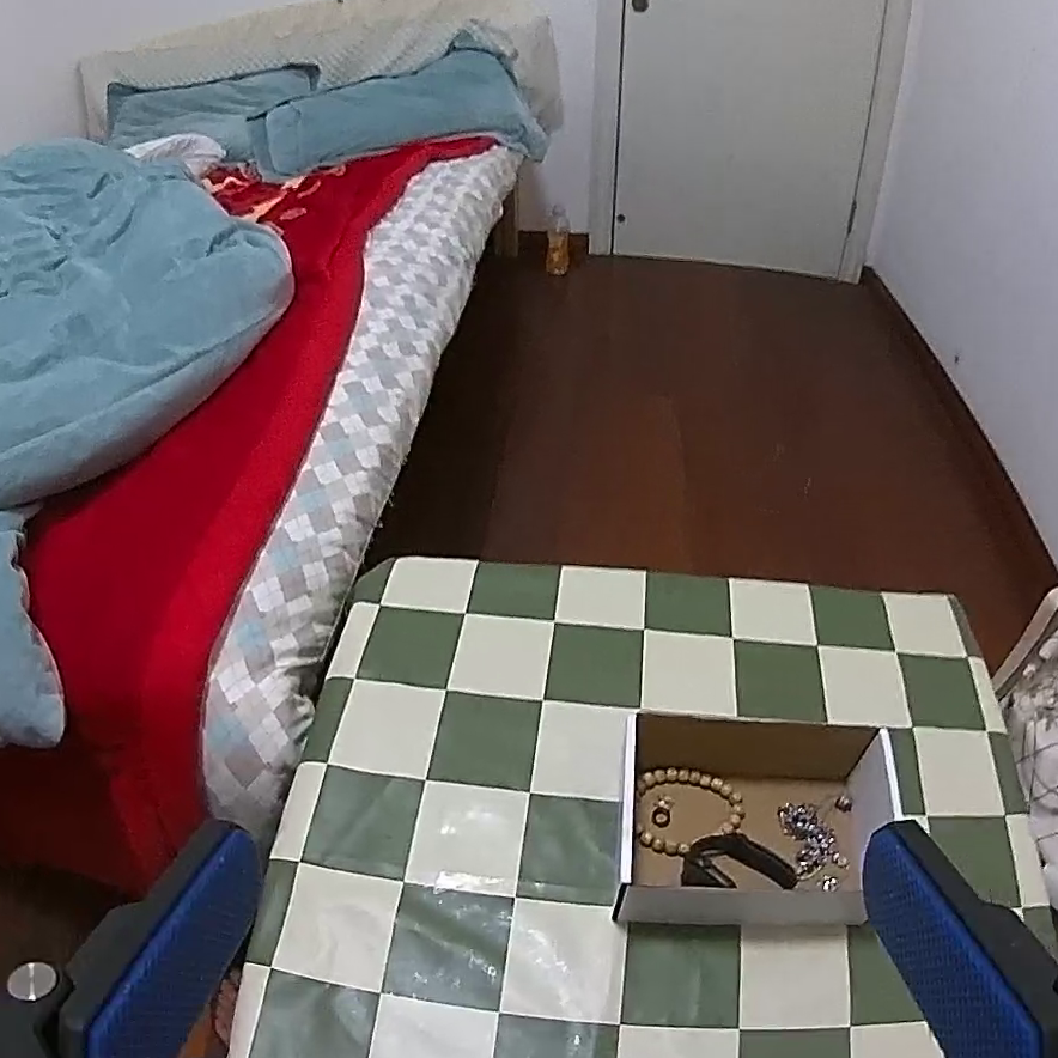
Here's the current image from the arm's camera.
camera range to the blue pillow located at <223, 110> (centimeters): 164
